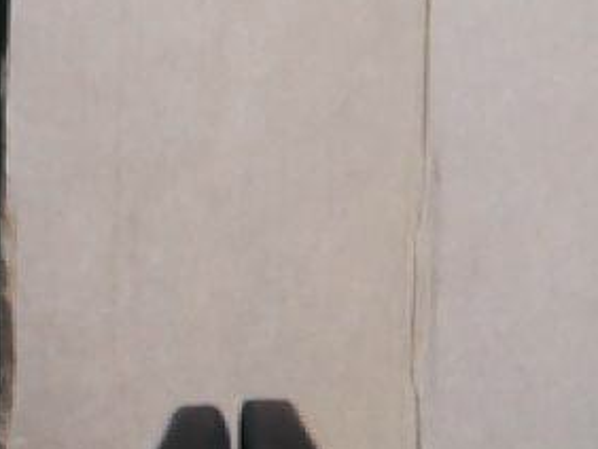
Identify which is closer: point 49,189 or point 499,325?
point 49,189

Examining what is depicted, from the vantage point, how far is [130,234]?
199mm

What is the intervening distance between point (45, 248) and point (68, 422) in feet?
0.10

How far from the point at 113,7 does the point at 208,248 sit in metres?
0.05

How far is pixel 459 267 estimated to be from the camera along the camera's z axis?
0.799ft

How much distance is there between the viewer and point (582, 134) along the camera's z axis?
0.845ft

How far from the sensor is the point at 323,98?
22.8cm

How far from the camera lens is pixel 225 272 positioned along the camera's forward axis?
211mm

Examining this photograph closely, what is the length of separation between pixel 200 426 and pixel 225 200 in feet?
0.36

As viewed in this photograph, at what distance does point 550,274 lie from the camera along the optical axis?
0.832 ft

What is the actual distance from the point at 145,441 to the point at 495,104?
0.11 m

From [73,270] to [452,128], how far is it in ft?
0.32

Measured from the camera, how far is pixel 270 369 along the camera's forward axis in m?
0.22

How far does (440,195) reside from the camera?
24.2cm

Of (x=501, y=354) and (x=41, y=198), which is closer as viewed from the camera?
(x=41, y=198)

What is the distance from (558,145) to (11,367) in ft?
0.46

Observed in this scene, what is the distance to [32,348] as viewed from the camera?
0.18 metres

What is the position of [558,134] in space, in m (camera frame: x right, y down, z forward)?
(0.061, -0.022, 0.255)

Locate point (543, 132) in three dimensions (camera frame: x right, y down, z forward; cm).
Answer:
(5.8, -2.2, 25.3)

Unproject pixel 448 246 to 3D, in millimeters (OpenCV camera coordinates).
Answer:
(34, 5, 243)
